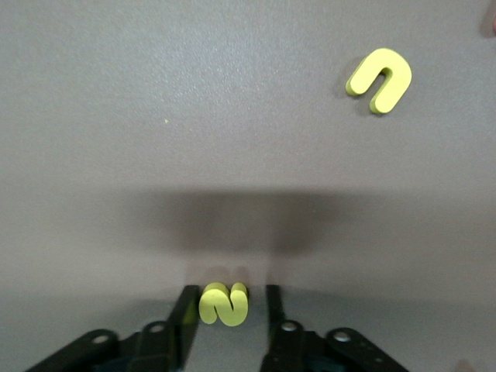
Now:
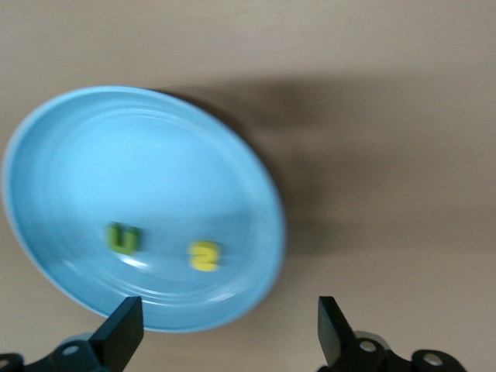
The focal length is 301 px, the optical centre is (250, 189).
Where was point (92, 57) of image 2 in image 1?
out of view
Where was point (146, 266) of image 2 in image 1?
out of view
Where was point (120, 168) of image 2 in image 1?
out of view
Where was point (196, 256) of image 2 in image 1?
out of view
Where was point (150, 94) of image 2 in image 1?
out of view
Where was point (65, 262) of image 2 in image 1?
out of view
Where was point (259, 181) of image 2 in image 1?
out of view
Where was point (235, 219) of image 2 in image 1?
out of view
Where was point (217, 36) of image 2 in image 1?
out of view
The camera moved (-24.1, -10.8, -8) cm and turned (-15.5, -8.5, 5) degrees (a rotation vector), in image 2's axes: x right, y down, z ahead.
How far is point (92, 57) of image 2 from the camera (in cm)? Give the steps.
In image 1: out of view, so can't triangulate
Depth ≈ 18.6 cm
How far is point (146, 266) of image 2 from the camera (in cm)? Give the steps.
In image 1: out of view, so can't triangulate
Depth ≈ 24.5 cm
